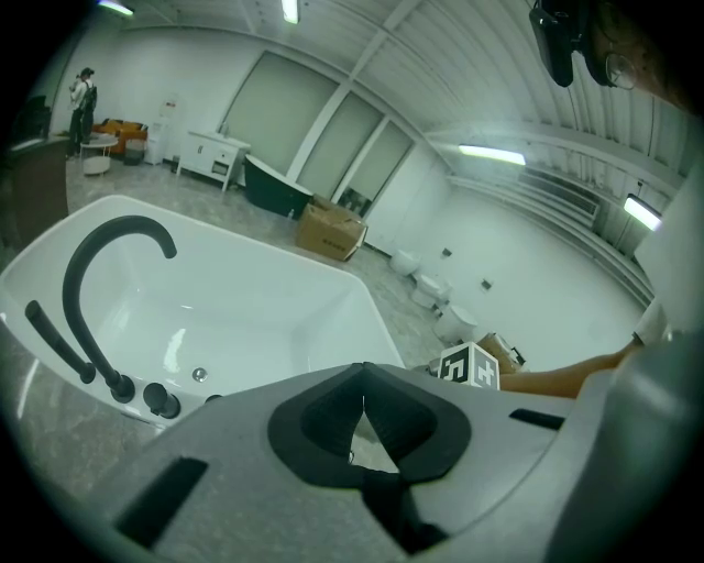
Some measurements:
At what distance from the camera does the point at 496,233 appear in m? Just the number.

2.56

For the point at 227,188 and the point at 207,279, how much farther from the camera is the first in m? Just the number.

1.55

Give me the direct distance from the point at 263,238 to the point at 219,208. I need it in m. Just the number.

0.83

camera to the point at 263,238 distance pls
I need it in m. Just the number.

1.80

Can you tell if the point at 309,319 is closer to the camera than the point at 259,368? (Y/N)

N

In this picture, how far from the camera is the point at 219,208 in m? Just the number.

1.72

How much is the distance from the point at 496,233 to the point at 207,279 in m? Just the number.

3.97

